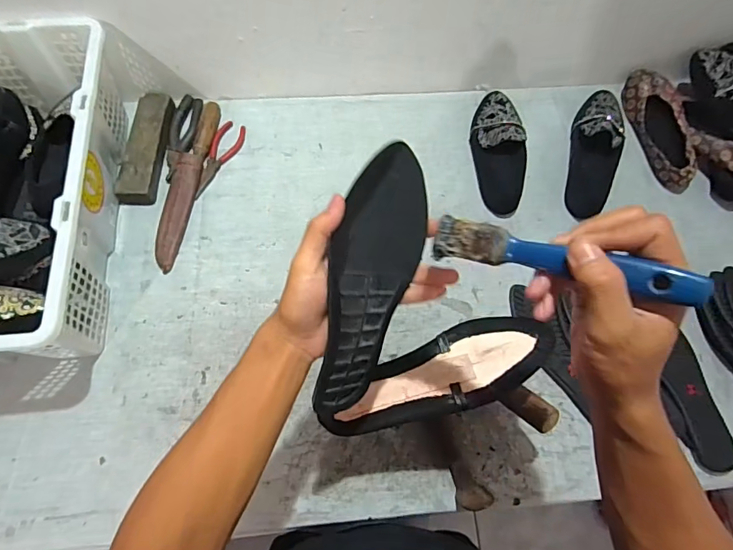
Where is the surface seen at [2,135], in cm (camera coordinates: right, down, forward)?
(-51.9, -20.0, 65.4)

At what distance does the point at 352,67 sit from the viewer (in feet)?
2.499

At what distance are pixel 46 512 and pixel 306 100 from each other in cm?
71.0

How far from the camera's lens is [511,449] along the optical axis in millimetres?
602

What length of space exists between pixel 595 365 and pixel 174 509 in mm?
295

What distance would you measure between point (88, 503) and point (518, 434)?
54.9 centimetres

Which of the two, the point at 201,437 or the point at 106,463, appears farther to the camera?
the point at 106,463

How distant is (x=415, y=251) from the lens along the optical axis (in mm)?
362

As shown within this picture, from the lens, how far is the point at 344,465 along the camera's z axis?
588 millimetres

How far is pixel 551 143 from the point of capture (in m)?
0.799

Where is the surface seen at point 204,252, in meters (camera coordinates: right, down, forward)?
(-0.246, -0.035, 0.696)

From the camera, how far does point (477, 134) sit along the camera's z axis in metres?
0.777

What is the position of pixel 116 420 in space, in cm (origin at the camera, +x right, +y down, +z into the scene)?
(-32.5, 18.9, 59.6)

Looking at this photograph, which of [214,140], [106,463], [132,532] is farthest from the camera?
[214,140]

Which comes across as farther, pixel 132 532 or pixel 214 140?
pixel 214 140

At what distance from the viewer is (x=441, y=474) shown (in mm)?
586

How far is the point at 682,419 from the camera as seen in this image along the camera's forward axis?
60.7 centimetres

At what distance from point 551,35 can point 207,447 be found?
2.554ft

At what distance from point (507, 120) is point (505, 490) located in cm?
57.1

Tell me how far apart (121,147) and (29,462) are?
0.468 metres

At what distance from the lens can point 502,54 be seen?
768 millimetres

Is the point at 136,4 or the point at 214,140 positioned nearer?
the point at 136,4

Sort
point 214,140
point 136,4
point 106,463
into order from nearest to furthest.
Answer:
point 106,463 < point 136,4 < point 214,140
